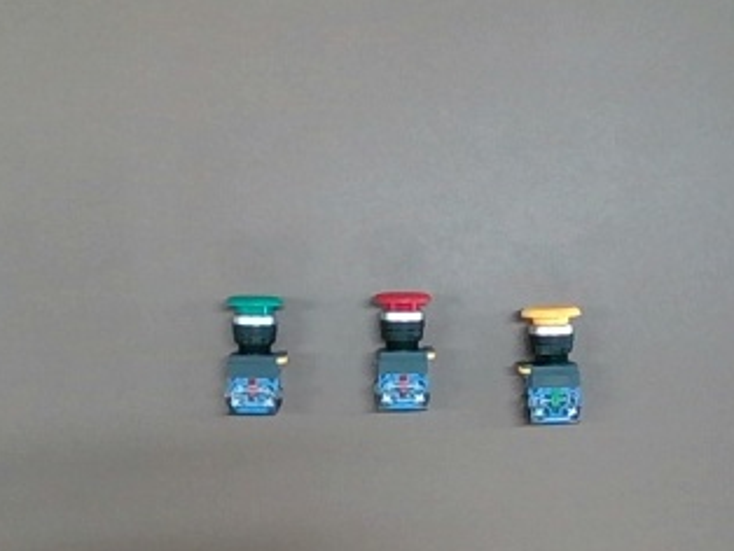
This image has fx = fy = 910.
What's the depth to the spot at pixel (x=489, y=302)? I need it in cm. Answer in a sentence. The camera depth at the spot at pixel (x=489, y=302) is 61.5cm.
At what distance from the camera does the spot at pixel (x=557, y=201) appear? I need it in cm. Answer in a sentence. The camera depth at the spot at pixel (x=557, y=201) is 61.7cm.
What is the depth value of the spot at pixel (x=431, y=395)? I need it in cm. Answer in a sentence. The distance between the lens and the spot at pixel (x=431, y=395) is 61.3cm.
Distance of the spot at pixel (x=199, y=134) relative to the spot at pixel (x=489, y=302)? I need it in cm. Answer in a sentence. Measured point to point, the spot at pixel (x=489, y=302) and the spot at pixel (x=199, y=134) are 22.5cm apart.
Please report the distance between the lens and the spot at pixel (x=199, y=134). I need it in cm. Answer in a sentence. From the viewpoint of this photo, the spot at pixel (x=199, y=134) is 61.8cm away.
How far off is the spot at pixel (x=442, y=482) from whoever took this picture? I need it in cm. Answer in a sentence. The camera sees the spot at pixel (x=442, y=482) at a depth of 61.1cm.
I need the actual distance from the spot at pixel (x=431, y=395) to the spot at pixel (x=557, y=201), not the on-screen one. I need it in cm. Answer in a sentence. The straight-line distance between the spot at pixel (x=431, y=395) and the spot at pixel (x=557, y=201) is 15.6cm.
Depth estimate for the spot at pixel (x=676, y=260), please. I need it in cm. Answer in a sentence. The distance from the camera to the spot at pixel (x=676, y=260) is 61.5cm.
